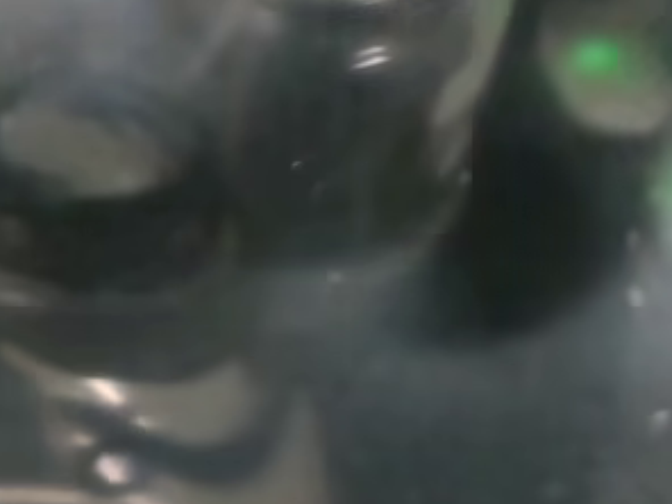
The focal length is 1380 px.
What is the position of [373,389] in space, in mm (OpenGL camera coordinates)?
(4, -14, -145)

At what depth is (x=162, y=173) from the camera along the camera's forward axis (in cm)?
15.3

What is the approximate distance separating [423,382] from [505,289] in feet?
0.046

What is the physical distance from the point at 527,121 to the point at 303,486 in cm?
5.0

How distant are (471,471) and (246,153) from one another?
1.69 inches

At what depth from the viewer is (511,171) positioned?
0.511 feet

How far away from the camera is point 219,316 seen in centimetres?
14.7

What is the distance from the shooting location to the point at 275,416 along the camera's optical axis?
143mm

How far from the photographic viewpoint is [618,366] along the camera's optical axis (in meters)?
0.148

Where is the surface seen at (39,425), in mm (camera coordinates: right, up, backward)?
(-30, -18, -142)

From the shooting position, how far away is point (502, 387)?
0.480 ft

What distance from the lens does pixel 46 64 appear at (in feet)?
0.514

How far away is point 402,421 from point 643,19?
5.7 cm

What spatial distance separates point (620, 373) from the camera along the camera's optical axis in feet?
0.485

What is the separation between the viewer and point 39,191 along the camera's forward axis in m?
0.151

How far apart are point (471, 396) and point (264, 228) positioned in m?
0.029

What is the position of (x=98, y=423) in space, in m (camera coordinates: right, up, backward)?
(-0.024, -0.018, -0.142)
